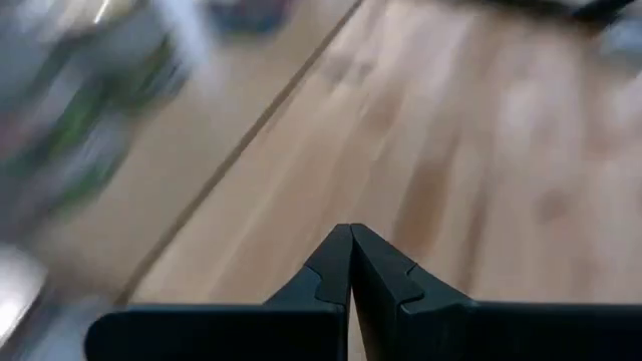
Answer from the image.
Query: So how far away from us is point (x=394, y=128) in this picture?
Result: Point (x=394, y=128) sits about 418 mm away.
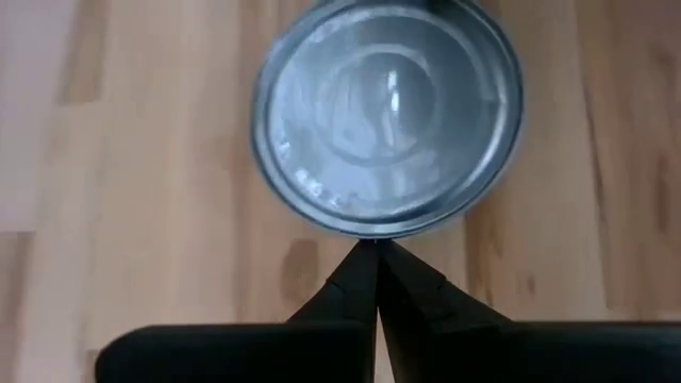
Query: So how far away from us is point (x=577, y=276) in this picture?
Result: Point (x=577, y=276) sits about 119 mm away.
